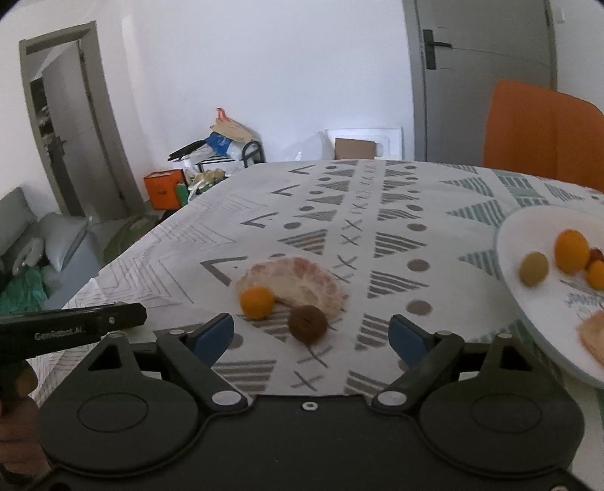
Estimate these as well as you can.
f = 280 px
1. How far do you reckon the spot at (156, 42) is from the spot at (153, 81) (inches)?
13.9 in
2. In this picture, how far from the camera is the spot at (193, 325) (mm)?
207 mm
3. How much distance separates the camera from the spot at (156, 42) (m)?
1.544 m
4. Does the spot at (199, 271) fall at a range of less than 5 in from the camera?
No
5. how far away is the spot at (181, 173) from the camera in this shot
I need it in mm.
2087 mm
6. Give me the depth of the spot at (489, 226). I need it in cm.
24.8 cm
